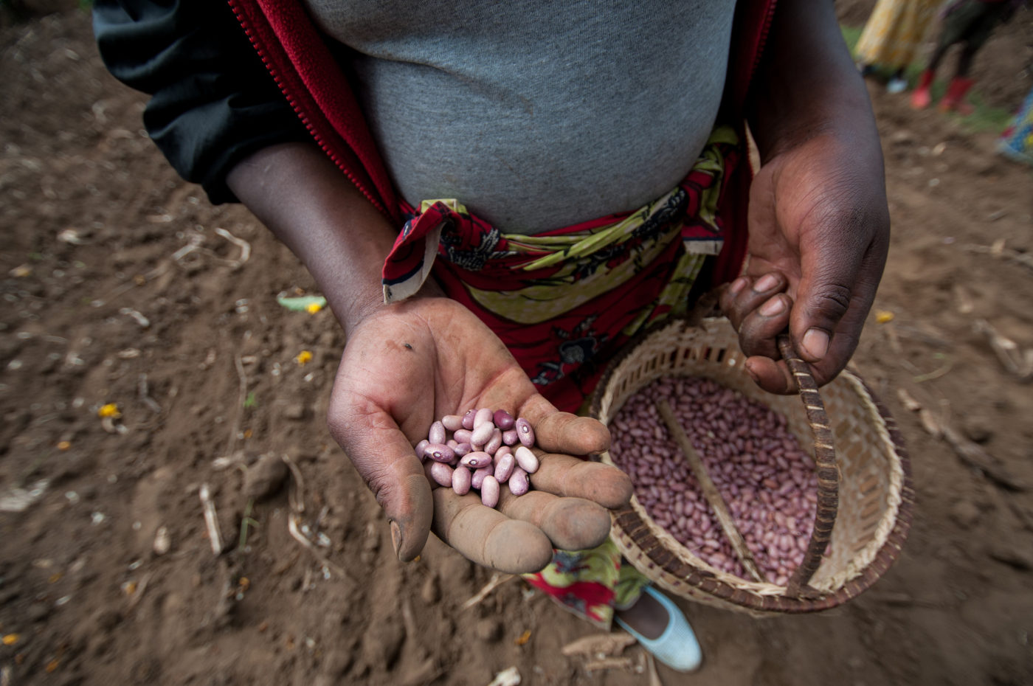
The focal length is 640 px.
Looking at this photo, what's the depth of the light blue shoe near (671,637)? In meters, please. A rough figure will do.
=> I'd estimate 1.01 m.
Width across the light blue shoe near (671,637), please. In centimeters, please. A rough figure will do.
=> About 7 cm.
